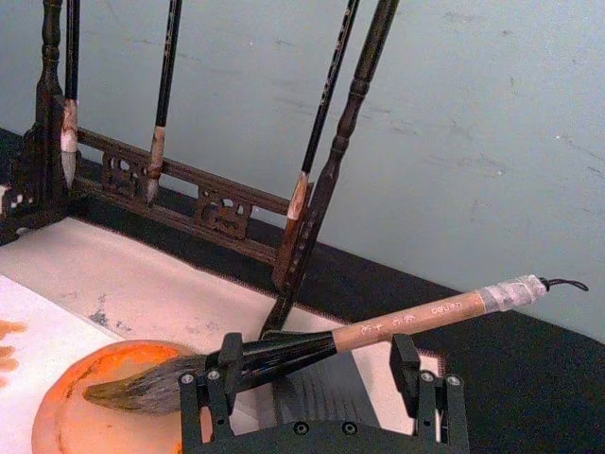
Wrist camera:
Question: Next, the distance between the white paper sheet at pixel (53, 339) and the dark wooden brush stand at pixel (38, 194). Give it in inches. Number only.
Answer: 6.2

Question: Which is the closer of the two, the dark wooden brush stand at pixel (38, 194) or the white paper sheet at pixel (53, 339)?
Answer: white paper sheet

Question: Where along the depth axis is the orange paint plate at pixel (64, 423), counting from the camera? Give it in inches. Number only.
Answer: 7.5

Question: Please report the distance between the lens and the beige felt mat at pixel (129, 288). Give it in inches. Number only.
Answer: 12.4

